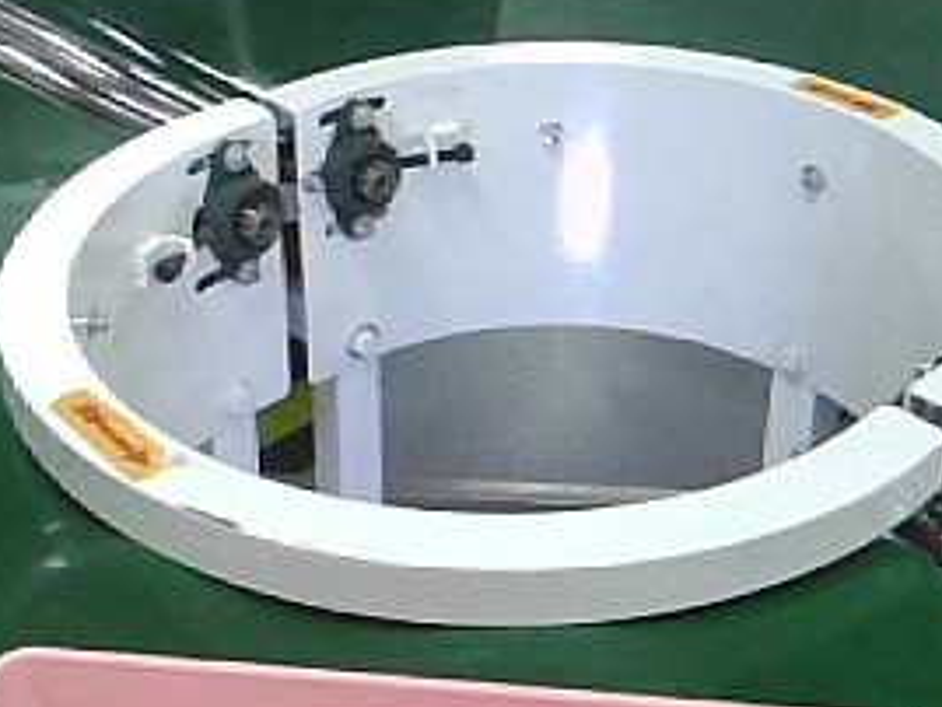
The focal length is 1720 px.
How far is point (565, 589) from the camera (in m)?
0.760
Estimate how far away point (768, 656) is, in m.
0.769
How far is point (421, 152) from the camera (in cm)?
127.6
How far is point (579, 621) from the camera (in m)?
0.765
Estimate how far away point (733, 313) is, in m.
1.321
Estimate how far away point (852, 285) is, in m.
1.229
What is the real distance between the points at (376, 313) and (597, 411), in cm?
110.3
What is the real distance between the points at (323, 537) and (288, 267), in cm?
48.8
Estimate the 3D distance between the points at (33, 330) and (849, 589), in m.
0.447
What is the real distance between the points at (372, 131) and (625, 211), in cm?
21.3
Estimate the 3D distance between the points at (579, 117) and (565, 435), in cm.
108.0
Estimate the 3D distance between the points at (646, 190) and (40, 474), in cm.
57.7
